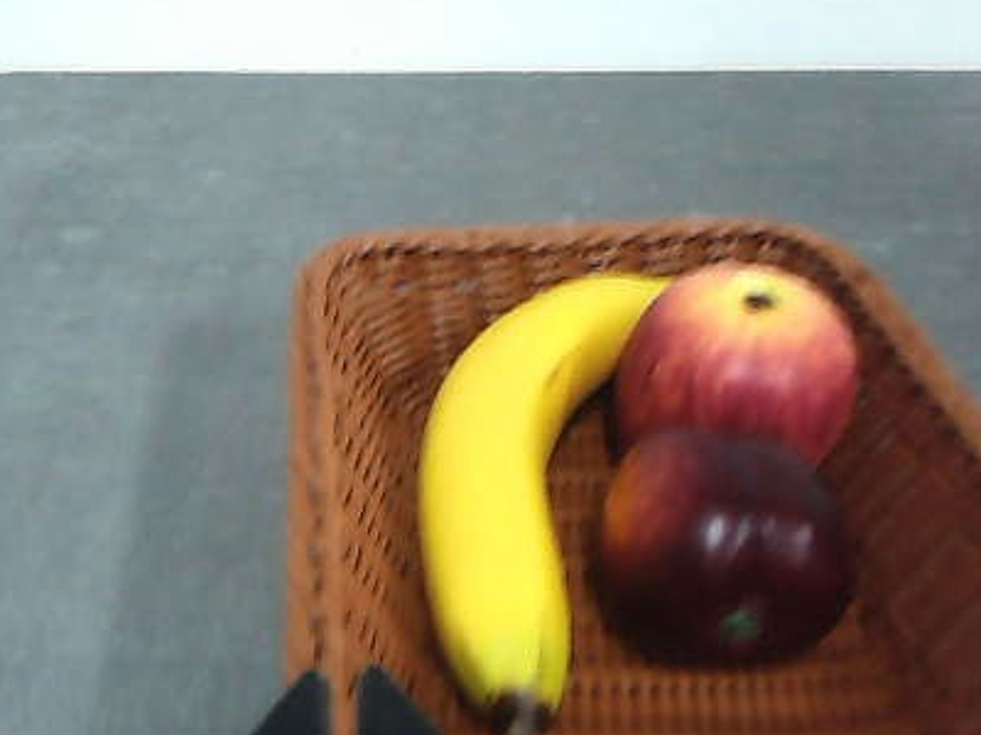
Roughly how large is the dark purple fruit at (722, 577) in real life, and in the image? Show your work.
Actual size ≈ 6.1 cm
Edge pixels: (716, 665), (734, 438)
Size in pixels = √((734 − 716)² + (665 − 438)²) = 228 px
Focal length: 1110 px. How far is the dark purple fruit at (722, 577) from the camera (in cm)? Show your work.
Distance = focal length × actual size ÷ size in pixels = 1110 × 6.1 ÷ 228 = 29.7 cm
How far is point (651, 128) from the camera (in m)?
0.645
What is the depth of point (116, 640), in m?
0.330
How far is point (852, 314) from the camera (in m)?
0.366
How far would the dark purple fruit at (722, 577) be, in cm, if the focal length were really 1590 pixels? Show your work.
Distance = focal length × actual size ÷ size in pixels = 1590 × 6.1 ÷ 228 = 42.5 cm
